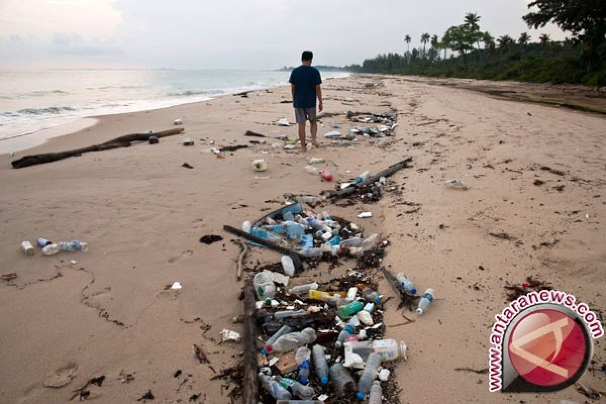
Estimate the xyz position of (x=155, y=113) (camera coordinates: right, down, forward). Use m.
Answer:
(-6.23, -3.73, 13.73)

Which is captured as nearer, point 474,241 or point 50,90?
point 474,241

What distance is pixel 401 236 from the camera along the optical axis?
3.71m

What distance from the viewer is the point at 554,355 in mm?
1817

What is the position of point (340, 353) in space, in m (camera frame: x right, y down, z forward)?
(0.27, 1.07, 2.30)

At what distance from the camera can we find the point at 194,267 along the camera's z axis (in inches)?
126

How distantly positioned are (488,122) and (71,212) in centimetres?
937

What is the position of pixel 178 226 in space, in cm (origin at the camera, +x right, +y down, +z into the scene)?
(-152, 30, 395)

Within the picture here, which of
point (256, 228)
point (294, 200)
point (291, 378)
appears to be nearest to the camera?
point (291, 378)

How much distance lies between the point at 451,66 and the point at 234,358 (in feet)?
218

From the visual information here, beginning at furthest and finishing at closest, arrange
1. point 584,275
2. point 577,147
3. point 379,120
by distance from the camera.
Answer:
1. point 379,120
2. point 577,147
3. point 584,275

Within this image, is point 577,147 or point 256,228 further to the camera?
point 577,147

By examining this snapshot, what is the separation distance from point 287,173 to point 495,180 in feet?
10.9

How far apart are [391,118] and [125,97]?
19796 millimetres

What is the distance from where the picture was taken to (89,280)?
2955 millimetres

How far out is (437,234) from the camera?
3.60 m

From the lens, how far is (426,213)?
412cm

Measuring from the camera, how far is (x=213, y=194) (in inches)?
194

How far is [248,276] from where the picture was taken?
311 cm

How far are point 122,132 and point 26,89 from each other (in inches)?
826

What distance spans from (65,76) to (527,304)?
64685mm

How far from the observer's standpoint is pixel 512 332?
2.02 metres

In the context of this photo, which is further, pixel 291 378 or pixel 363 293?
pixel 363 293
